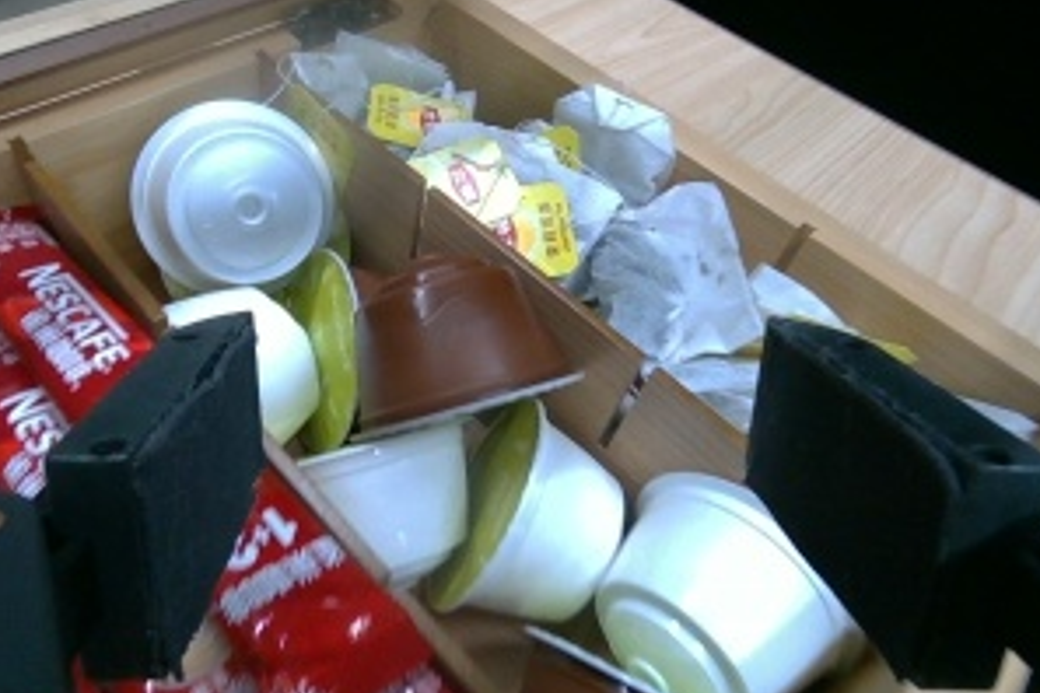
<question>Does the coffee capsules at [530, 516] measure narrower than 0.5 in?</question>
<answer>no</answer>
<question>which direction does the red Nescafe sachets at [19, 337] need to be dragged to reach the tea bags at [565, 201], right or left?</question>
<answer>right</answer>
<question>Given the tea bags at [565, 201], is the red Nescafe sachets at [19, 337] down or up from it in the picture?</question>
<answer>down</answer>
<question>Toward which side of the frame must the coffee capsules at [530, 516] be moved to get to the red Nescafe sachets at [19, 337]? Say left or right.</question>
<answer>left</answer>
<question>Answer up or down. In the frame, which way is the tea bags at [565, 201] from the coffee capsules at [530, 516]?</question>
<answer>up</answer>
